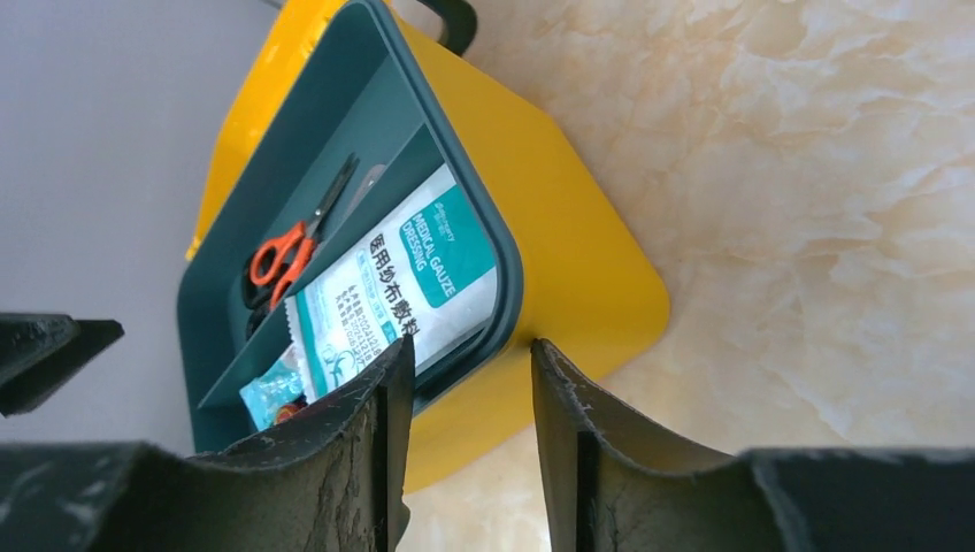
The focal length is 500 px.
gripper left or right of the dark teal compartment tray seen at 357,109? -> right
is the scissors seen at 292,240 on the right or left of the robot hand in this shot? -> left
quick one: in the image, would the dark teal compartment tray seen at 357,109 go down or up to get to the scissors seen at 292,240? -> down
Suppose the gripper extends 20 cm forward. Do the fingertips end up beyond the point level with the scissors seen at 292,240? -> yes
